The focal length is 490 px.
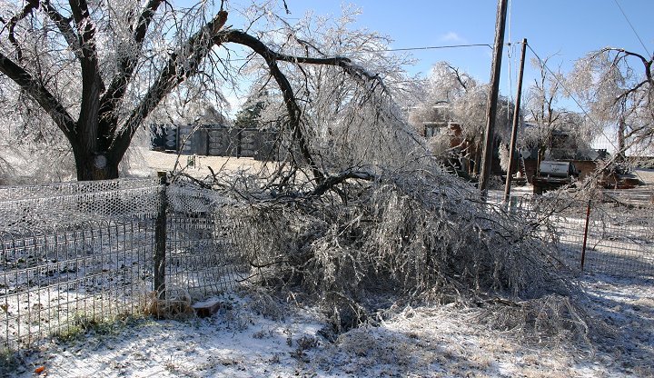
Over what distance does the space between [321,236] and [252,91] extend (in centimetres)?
479

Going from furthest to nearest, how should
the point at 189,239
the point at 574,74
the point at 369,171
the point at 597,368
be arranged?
the point at 574,74, the point at 369,171, the point at 189,239, the point at 597,368

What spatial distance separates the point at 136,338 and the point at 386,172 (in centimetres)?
329

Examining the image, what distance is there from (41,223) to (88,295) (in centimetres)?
85

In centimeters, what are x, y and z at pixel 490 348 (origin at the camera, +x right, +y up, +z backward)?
(133, -130, -402)

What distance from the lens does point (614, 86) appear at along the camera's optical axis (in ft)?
50.8

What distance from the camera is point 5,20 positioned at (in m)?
8.34

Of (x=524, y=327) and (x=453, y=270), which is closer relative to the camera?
(x=524, y=327)

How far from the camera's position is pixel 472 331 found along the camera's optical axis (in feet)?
14.4

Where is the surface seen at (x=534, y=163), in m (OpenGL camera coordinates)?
(12.77, 1.59, -30.33)

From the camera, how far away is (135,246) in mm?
4355

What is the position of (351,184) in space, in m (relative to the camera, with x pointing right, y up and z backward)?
(0.31, 0.05, -6.40)

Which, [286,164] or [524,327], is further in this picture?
[286,164]

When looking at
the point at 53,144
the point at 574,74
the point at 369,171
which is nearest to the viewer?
the point at 369,171

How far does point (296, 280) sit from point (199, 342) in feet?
5.63

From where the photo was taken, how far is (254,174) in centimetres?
686

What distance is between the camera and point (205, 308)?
4430mm

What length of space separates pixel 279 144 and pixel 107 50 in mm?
2859

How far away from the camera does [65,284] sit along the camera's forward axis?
417 centimetres

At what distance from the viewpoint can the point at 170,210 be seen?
4531 mm

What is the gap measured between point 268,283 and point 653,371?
353 cm

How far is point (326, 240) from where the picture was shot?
5395 millimetres

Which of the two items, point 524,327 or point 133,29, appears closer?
point 524,327
